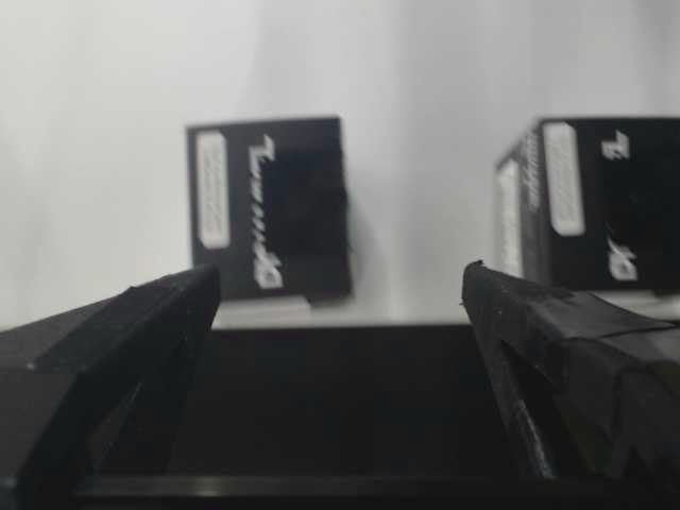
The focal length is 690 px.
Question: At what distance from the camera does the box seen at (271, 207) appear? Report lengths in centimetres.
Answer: 20.8cm

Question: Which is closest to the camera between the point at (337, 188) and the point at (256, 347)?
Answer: The point at (337, 188)

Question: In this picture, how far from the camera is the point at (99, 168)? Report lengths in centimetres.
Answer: 26.8cm

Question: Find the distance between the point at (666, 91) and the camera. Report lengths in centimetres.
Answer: 27.6cm

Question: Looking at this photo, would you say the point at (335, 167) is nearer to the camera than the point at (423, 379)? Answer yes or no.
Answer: Yes

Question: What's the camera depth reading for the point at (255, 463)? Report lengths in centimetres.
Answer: 25.1cm

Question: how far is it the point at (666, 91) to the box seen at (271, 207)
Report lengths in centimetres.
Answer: 17.4cm

